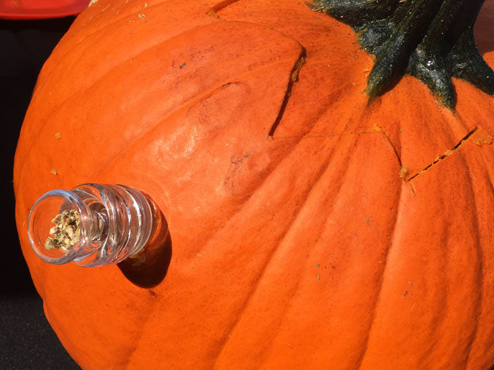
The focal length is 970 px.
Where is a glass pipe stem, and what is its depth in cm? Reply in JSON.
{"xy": [91, 224], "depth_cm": 41.7}
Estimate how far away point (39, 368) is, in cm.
57.1
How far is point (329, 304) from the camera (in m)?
0.439
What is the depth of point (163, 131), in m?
0.449
